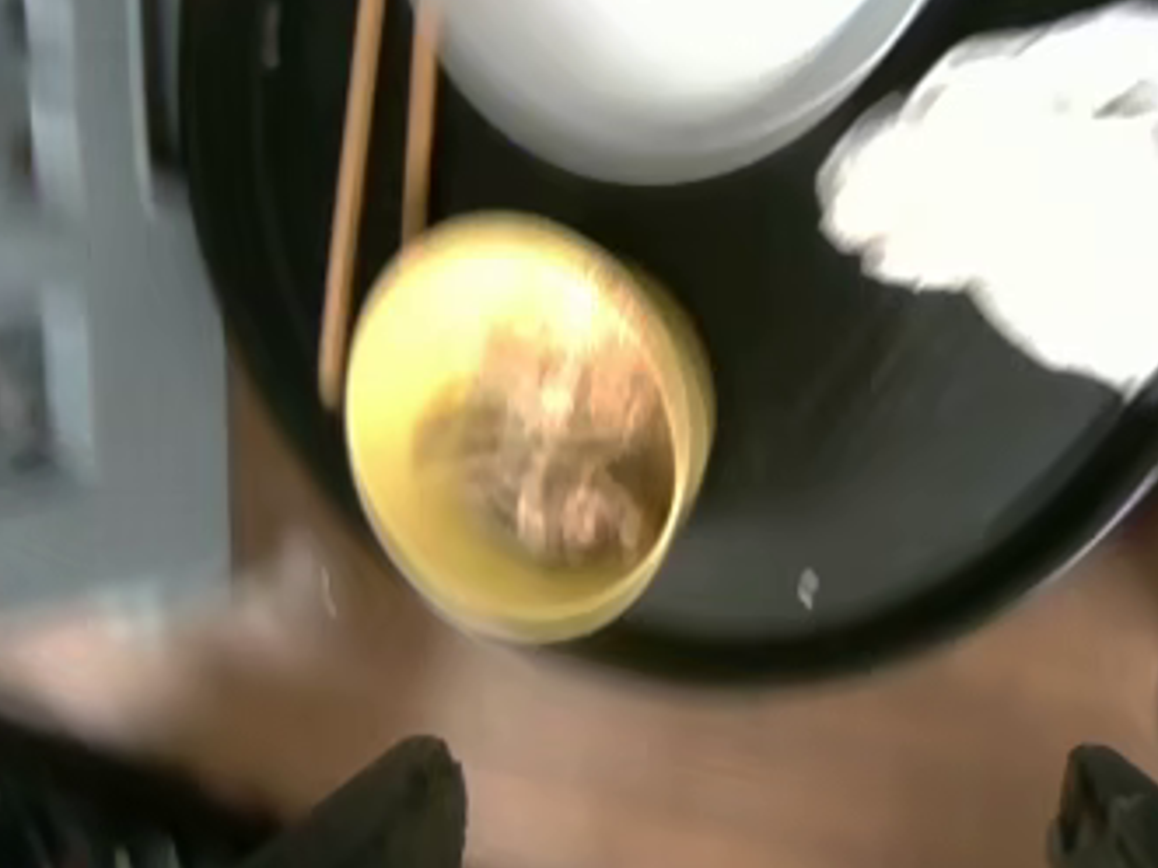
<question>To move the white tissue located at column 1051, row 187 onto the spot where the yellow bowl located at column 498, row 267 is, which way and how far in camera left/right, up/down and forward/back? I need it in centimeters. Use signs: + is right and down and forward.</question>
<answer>[-15.2, +1.5, +5.4]</answer>
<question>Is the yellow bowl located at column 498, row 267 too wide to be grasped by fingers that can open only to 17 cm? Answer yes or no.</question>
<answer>No.</answer>
